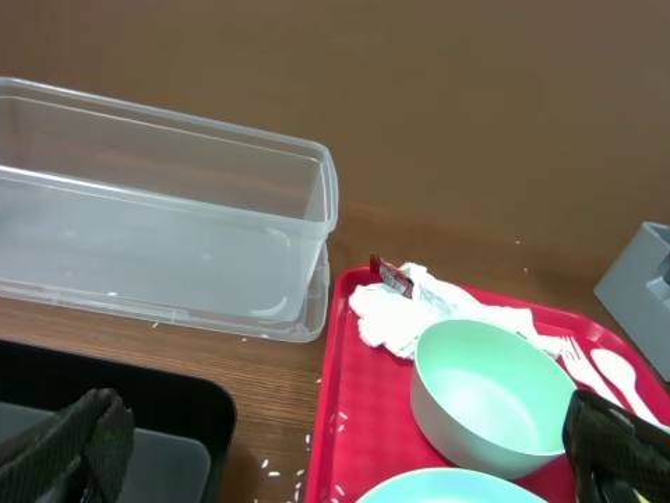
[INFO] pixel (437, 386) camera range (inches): 13.5
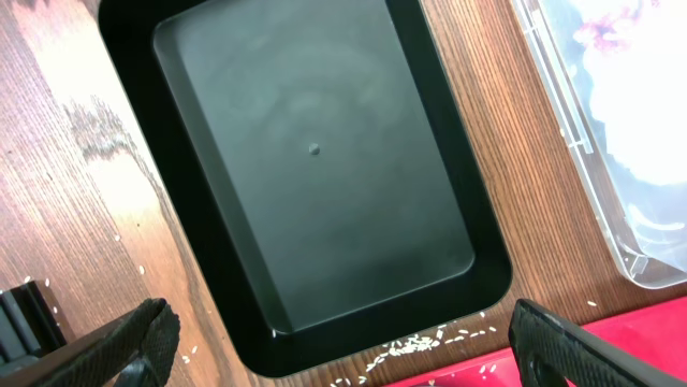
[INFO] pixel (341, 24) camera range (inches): 9.7
